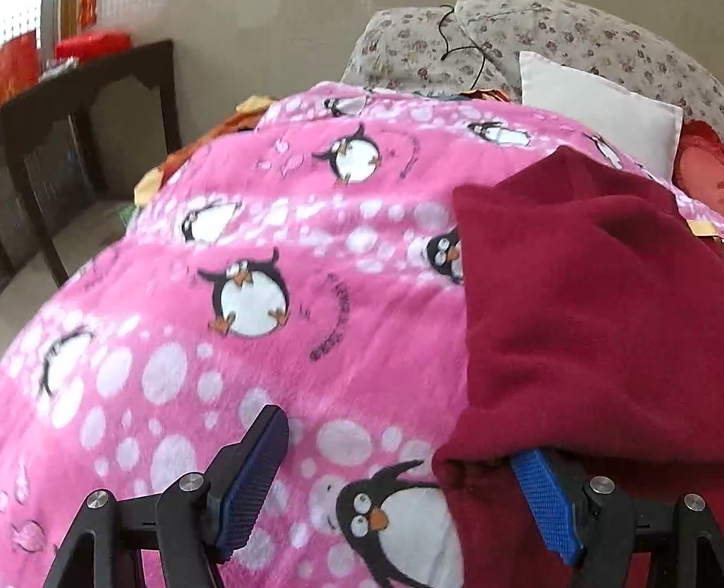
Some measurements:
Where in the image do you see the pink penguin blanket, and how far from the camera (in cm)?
(262, 308), 14.3 centimeters

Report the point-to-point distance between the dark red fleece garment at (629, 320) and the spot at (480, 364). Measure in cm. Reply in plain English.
My estimate is 5.7 centimeters.

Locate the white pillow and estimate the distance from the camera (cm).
(601, 108), 52.3 centimeters

